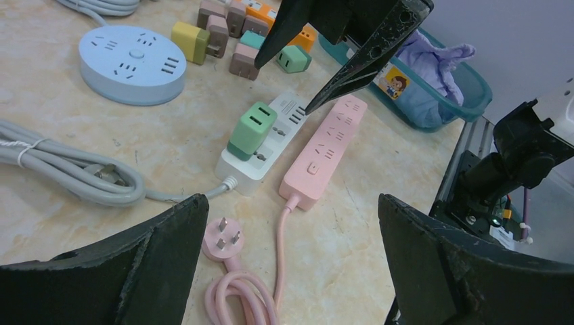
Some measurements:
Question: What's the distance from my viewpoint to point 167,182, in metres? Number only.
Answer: 0.281

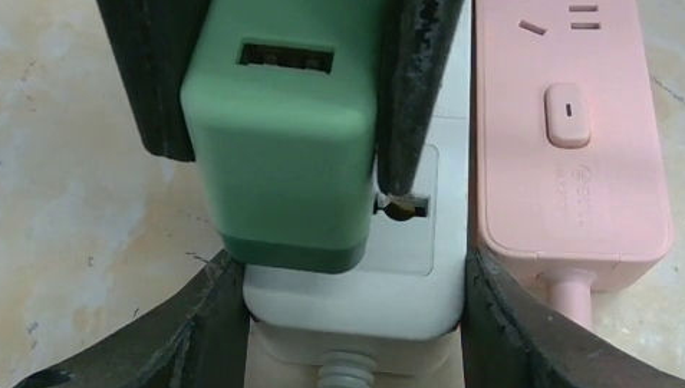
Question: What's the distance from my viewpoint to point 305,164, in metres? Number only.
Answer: 0.082

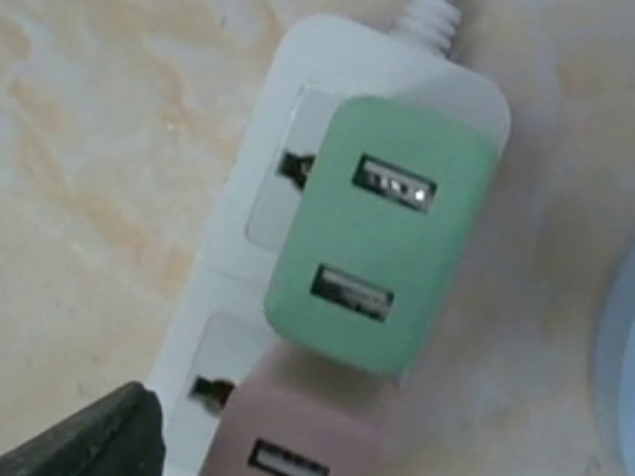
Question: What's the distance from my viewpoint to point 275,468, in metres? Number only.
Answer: 0.152

